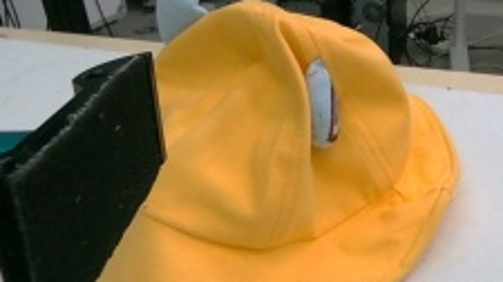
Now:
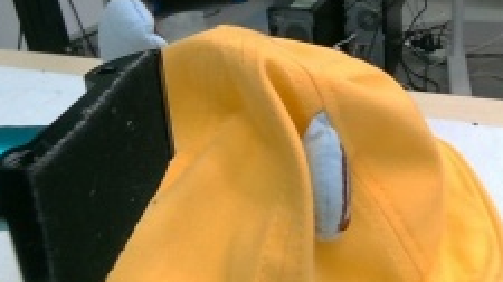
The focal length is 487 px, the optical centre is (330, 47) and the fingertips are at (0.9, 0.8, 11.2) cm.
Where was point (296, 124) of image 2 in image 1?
[300, 65]
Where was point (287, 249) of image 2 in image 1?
[292, 145]
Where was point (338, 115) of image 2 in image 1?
[330, 61]
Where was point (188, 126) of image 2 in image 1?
[222, 72]
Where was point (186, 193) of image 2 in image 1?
[222, 114]
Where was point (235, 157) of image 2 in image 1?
[257, 90]
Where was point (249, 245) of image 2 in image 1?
[267, 144]
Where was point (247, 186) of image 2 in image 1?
[265, 109]
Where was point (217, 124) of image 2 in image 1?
[244, 69]
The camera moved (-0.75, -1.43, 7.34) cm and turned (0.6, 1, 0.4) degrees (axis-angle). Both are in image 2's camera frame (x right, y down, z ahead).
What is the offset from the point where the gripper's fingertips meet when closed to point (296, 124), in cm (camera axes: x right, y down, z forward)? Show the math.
In image 1: (300, 65)
Lens distortion: small
Without the rotation = (300, 65) rotated by (-0.6, -1, -0.4) degrees = (292, 70)
Shift in y = 70 − 124 = -54 px
Pixels from centre = 70 − 47 = 23 px
Depth = (focal length × move down − pixels from centre × move ahead) ÷ shift = (487 × (-1.43) − 23 × 7.34) ÷ (-54) = (-696.41 − 168.82) ÷ (-54) = -865.23 ÷ (-54) = 16.0 cm
Right of the camera = (x − centre x) × depth ÷ focal length = (296 − 330) × 16.0 ÷ 487 = -1.1 cm
Down from the camera = (y − centre y) × depth ÷ focal length = (124 − 47) × 16.0 ÷ 487 = 2.5 cm
From the fingertips = (right, down, depth) − fingertips = (-1.1, 2.5, 16.0) − (0.9, 0.8, 11.2) = (-2.0, 1.7, 4.8) cm
Is that point where the fingertips would close? no
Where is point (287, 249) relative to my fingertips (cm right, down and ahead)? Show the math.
In image 1: (292, 145)
Lens distortion: small
Without the rotation = (292, 145) rotated by (-0.6, -1, -0.4) degrees = (284, 151)
Shift in y = 151 − 249 = -98 px
Pixels from centre = 151 − 47 = 104 px
Depth = (focal length × move down − pixels from centre × move ahead) ÷ shift = (487 × (-1.43) − 104 × 7.34) ÷ (-98) = (-696.41 − 763.36) ÷ (-98) = -1459.77 ÷ (-98) = 14.9 cm
Right of the camera = (x − centre x) × depth ÷ focal length = (287 − 330) × 14.9 ÷ 487 = -1.3 cm
Down from the camera = (y − centre y) × depth ÷ focal length = (249 − 47) × 14.9 ÷ 487 = 6.2 cm
From the fingertips = (right, down, depth) − fingertips = (-1.3, 6.2, 14.9) − (0.9, 0.8, 11.2) = (-2.2, 5.4, 3.7) cm
Is that point where the fingertips would close? no
